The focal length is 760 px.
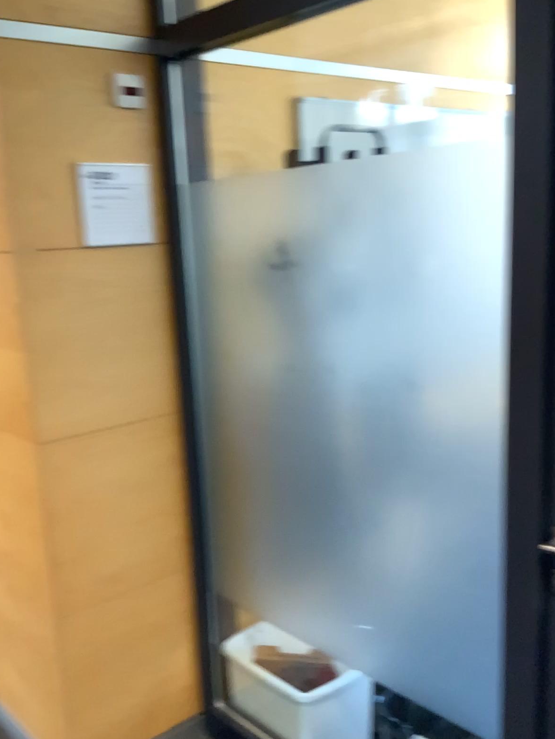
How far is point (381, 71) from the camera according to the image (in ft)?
8.75

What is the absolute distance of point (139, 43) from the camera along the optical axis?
6.60ft

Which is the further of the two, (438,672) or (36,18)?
(36,18)

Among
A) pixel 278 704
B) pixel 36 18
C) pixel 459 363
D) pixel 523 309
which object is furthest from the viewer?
pixel 278 704

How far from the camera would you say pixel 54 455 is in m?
2.02

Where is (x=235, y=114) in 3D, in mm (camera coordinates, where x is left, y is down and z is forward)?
(123, -750, 2242)

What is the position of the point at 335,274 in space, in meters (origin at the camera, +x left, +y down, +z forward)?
(-0.13, -0.22, 1.78)

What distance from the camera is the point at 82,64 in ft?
6.32

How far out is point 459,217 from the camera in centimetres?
149

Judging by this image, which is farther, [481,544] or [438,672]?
[438,672]

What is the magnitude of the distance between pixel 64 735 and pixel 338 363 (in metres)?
1.38

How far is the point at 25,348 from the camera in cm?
197

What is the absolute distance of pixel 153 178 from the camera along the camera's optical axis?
2102mm

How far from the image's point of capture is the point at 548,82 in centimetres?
130

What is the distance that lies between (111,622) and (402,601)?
0.88 meters

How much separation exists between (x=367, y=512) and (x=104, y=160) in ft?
3.70

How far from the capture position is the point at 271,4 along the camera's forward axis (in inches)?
67.5

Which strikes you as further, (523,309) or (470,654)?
(470,654)

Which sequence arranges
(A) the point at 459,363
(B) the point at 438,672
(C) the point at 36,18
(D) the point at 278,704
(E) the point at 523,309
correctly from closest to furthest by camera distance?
1. (E) the point at 523,309
2. (A) the point at 459,363
3. (B) the point at 438,672
4. (C) the point at 36,18
5. (D) the point at 278,704

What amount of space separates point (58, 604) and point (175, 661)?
18.5 inches

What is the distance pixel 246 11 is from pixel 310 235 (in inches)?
21.3

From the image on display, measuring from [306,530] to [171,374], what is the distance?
0.60m

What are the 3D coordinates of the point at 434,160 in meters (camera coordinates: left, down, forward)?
(-0.31, -0.41, 1.52)
